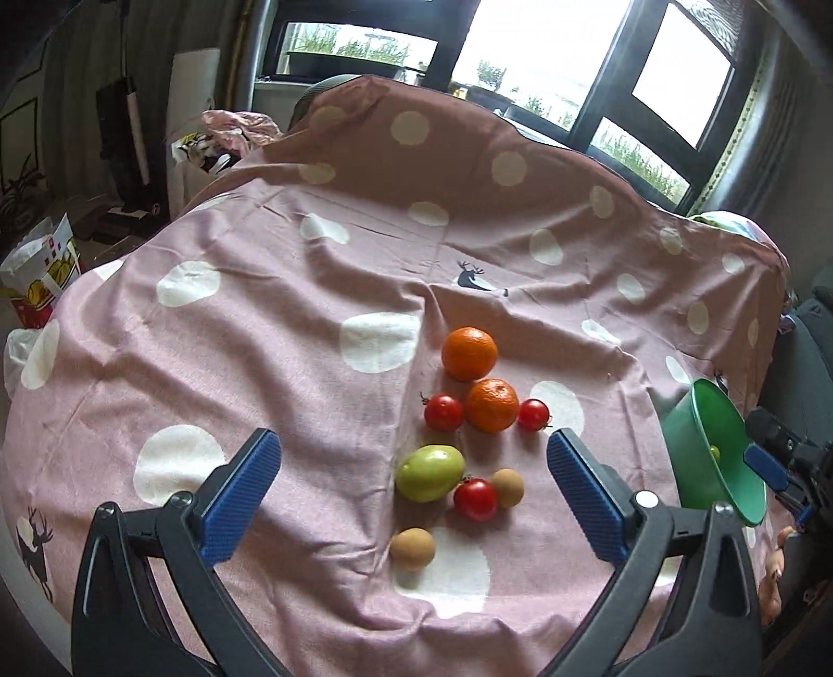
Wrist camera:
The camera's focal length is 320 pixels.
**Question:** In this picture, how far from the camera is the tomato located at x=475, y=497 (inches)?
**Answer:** 7.2 inches

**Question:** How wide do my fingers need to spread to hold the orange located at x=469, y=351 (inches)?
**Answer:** 1.8 inches

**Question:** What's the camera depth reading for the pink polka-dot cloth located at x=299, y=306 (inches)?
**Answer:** 10.3 inches

